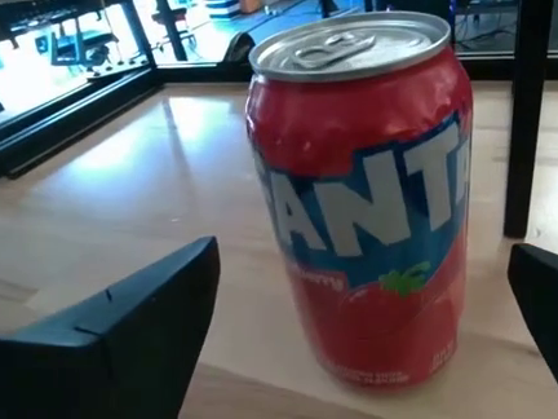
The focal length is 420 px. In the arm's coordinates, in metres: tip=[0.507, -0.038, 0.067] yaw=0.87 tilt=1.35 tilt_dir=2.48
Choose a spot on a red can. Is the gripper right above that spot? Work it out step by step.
Red can: at (363, 199)
Where the gripper would land: (403, 411)
Gap right in the picture ≈ 0.000 m
Gap up in the picture ≈ 0.008 m
Picture right, in the arm's axes = (cos(yaw), sin(yaw)) = (cos(0.87), sin(0.87)) = (0.645, 0.764)
Picture up, in the arm's axes = (-sin(yaw), cos(yaw)) = (-0.764, 0.645)
Move = gap right · picture right + gap up · picture up = 0.000 · (0.645, 0.764) + 0.008 · (-0.764, 0.645) = (-0.006, 0.005) m
Goal = tip + move = (0.507, -0.038) + (-0.006, 0.005) = (0.501, -0.033) m
Length of the move = √((-0.006)² + 0.005²) = 0.008 m
Lined up (within 0.02 m)? 0.008 < 0.02, so yes
